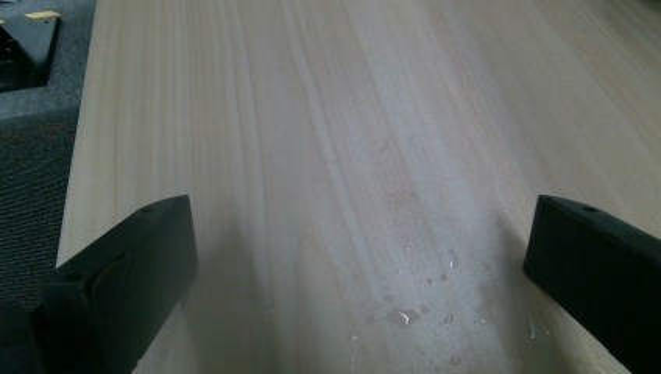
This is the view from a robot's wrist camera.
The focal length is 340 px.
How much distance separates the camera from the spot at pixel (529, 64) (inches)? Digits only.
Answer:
5.1
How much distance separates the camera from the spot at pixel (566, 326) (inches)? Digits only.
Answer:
3.4
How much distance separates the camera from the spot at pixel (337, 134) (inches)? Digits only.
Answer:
4.5
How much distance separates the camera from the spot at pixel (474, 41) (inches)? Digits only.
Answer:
5.3
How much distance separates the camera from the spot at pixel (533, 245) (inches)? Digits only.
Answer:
3.2
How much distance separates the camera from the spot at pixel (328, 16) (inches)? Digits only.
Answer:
5.6
